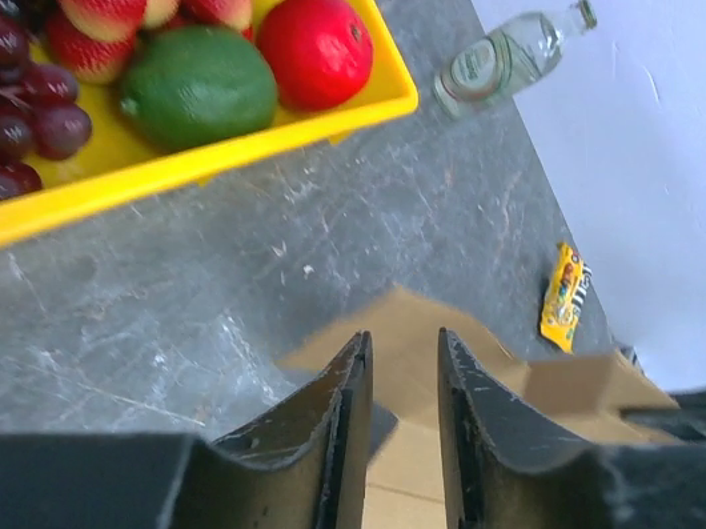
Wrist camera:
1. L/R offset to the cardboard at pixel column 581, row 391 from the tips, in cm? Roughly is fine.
9 to the right
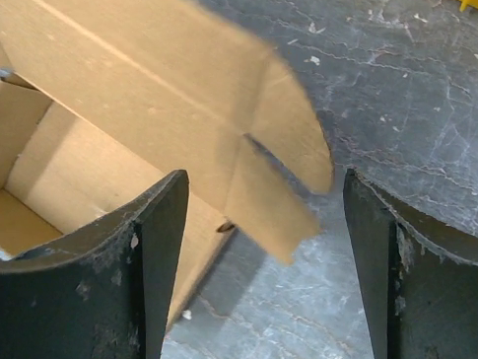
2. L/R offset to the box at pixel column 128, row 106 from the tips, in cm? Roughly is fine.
7 to the left
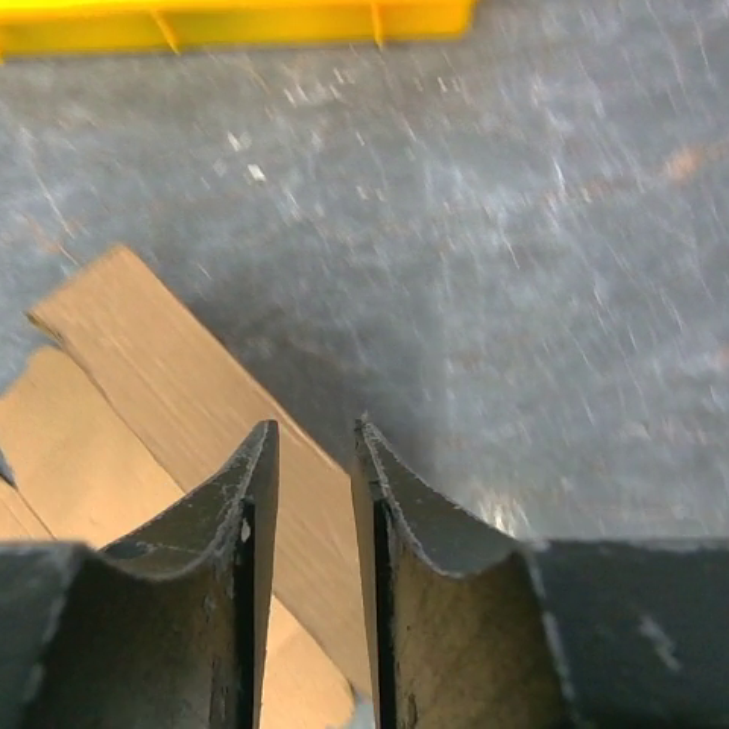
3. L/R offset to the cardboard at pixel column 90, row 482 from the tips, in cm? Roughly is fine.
13 to the left
